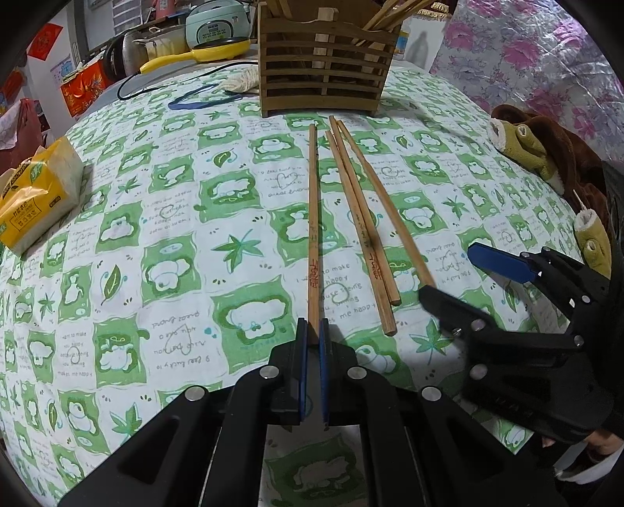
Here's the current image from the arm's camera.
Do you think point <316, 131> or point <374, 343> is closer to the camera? point <374, 343>
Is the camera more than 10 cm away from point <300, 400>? no
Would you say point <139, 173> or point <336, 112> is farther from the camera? point <336, 112>
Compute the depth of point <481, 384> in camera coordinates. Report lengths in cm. 7.4
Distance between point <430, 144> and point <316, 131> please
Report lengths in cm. 13.5
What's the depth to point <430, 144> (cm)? 23.0
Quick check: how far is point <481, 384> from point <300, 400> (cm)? 7.6
